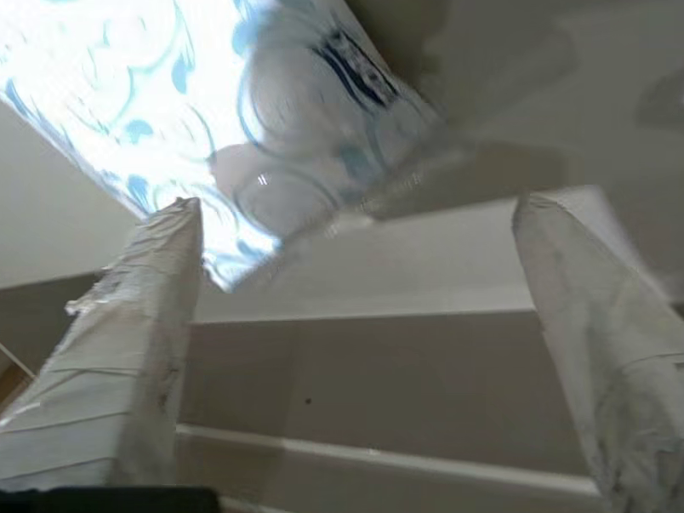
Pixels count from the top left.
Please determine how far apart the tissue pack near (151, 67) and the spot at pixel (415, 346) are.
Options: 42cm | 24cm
42cm
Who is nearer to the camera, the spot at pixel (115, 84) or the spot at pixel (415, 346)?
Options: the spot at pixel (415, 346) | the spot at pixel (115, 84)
the spot at pixel (115, 84)
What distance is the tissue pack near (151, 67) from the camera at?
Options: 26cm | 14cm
14cm
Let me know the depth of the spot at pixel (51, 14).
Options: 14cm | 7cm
14cm
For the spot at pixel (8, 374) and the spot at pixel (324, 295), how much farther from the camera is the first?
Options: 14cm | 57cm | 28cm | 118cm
118cm
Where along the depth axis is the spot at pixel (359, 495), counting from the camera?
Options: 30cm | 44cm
44cm
